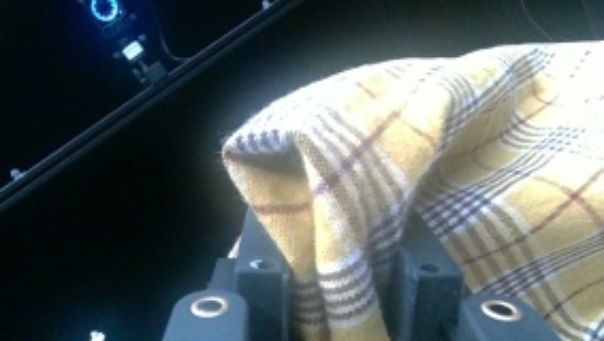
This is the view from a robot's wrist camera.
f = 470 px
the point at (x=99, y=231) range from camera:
100.9 cm.
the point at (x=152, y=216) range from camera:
106.5 cm.
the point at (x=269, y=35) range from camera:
116.7 cm.
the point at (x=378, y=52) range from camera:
137.7 cm.
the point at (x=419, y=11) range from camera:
144.5 cm.
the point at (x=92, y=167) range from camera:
98.3 cm.
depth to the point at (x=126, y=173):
102.4 cm.
